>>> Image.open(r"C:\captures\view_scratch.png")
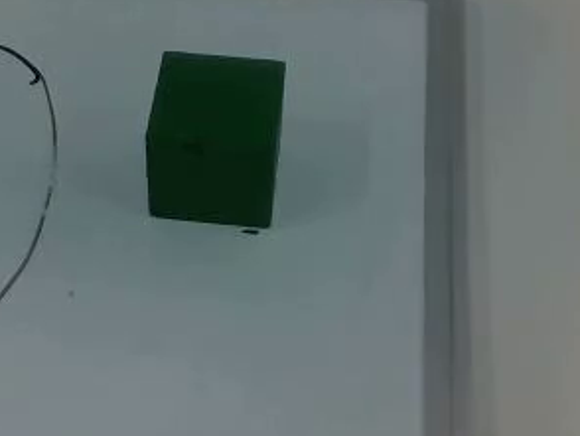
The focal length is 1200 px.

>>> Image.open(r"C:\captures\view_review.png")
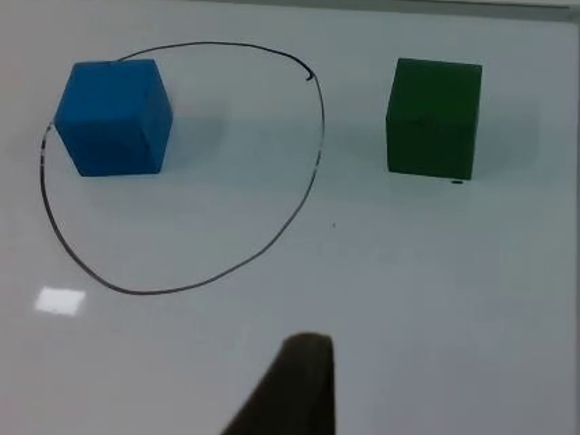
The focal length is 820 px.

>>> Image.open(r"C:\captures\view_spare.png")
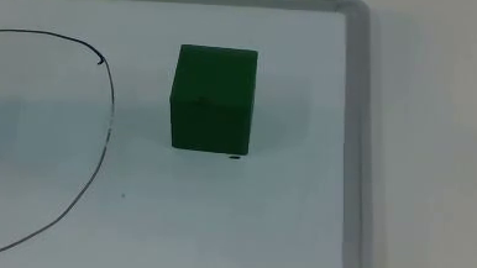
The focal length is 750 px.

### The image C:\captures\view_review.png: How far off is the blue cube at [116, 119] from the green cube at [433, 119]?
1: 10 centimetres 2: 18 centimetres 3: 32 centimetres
2

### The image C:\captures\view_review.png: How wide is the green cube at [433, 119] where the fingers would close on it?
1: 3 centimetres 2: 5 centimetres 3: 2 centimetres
2

